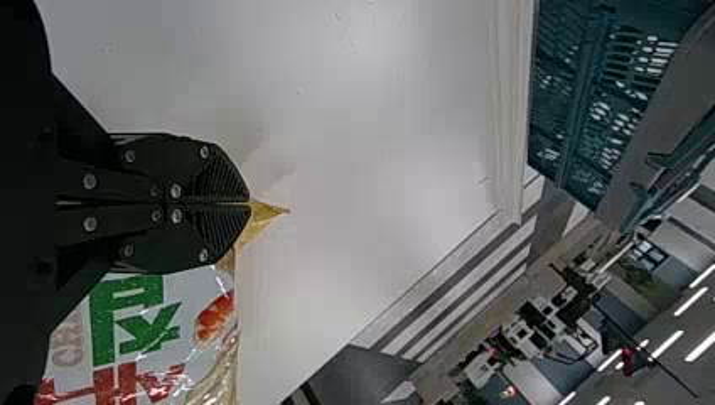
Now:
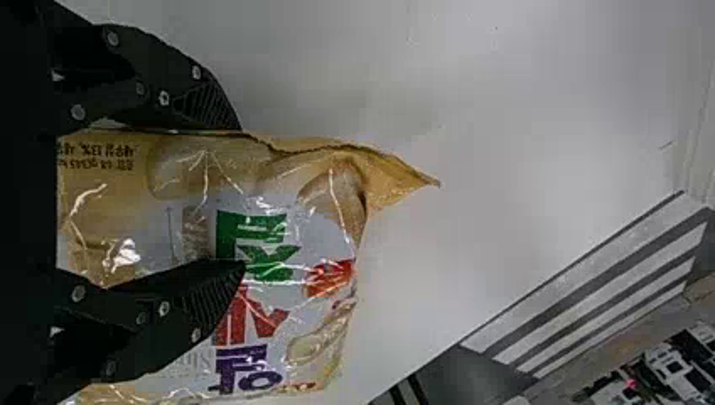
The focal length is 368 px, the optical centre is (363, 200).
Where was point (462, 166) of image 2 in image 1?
[322, 216]
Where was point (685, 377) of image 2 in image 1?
[529, 339]
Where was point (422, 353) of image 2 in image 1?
[304, 370]
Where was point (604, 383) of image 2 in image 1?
[473, 356]
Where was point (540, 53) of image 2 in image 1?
[376, 129]
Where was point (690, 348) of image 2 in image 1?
[532, 315]
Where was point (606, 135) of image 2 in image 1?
[437, 180]
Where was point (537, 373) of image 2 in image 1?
[420, 358]
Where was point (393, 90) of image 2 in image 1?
[253, 166]
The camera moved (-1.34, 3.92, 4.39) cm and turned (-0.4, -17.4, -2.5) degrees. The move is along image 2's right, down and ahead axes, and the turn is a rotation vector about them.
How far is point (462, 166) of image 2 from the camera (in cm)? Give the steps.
Match in image 1: (322, 216)
Lens distortion: small
With the camera's turn undone = (322, 216) rotated by (0.4, 17.4, 2.5) degrees = (434, 214)
Parallax in y = 214 - 166 = 48 px
Pixels from centre = 214 - 200 = 14 px
Depth = (focal length * move down - pixels from centre * move ahead) / parallax = (368 * 3.92 - 14 * 4.39) / 48 = (1442.56 - 61.46) / 48 = 1381.1 / 48 = 28.8 cm
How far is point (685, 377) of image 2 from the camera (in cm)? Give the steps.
Match in image 1: (529, 339)
Lens distortion: small
With the camera's turn undone = (529, 339) rotated by (0.4, 17.4, 2.5) degrees = (681, 377)
Parallax in x = 681 - 685 = -4 px, too small to triangulate
Depth: about 674.3 cm
